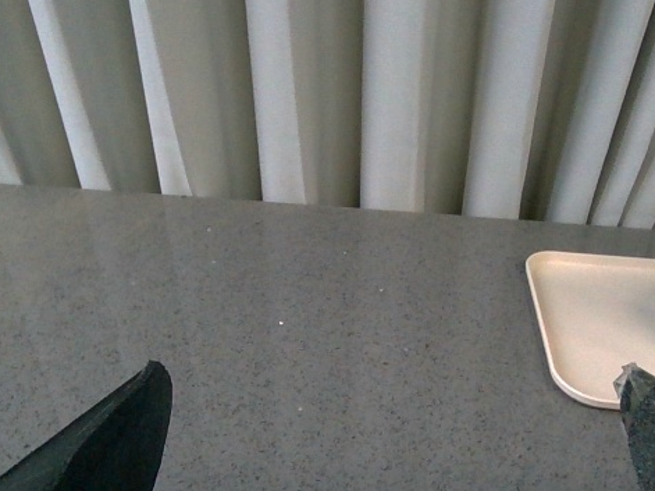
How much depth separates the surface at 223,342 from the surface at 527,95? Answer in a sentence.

Compared with the surface at 223,342, the surface at 527,95 is farther from the lens by 0.119 metres.

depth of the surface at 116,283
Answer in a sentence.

From the lens, the surface at 116,283 is about 0.567 metres away.

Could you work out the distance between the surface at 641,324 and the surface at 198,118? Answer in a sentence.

The surface at 641,324 and the surface at 198,118 are 0.537 metres apart.

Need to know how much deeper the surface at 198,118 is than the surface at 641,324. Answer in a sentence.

With the surface at 641,324 set to zero depth, the surface at 198,118 sits at 0.192 metres.

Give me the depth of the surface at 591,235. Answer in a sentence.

The distance from the camera to the surface at 591,235 is 0.648 metres.

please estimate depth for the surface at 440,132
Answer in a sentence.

The camera sees the surface at 440,132 at a depth of 0.671 metres.

